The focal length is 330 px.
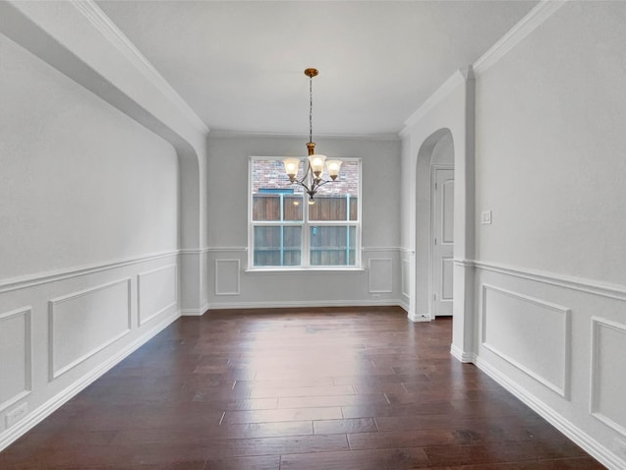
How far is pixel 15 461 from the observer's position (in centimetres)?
175

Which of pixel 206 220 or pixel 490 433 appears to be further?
pixel 206 220

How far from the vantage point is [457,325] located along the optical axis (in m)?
3.18

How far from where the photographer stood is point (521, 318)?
2.41 metres

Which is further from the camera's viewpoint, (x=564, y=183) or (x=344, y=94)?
(x=344, y=94)

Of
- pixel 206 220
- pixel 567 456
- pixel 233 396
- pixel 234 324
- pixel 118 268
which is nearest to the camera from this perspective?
pixel 567 456

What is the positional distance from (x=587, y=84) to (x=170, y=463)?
310 centimetres

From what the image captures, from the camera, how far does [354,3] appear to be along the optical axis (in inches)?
82.3

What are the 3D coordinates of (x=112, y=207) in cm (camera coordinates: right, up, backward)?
(-180, 24, -294)

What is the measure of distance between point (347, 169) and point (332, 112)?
1.28 meters

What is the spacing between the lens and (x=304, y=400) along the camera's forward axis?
7.72 ft

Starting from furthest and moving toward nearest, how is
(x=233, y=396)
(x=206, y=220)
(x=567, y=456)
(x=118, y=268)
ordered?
(x=206, y=220)
(x=118, y=268)
(x=233, y=396)
(x=567, y=456)

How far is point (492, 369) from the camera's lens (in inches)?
108

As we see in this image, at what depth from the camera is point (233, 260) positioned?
501 centimetres

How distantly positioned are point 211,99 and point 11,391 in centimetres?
304

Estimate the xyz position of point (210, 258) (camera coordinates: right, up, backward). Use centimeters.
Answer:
(-156, -35, -498)

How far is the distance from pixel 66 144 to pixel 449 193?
426 centimetres

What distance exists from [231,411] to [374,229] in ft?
11.7

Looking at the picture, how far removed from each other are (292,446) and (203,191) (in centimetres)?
376

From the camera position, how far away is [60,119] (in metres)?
2.29

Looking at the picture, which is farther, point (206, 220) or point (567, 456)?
point (206, 220)

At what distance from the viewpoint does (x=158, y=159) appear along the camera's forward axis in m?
3.88

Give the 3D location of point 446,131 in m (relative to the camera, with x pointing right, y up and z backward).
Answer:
(1.44, 1.12, -3.53)
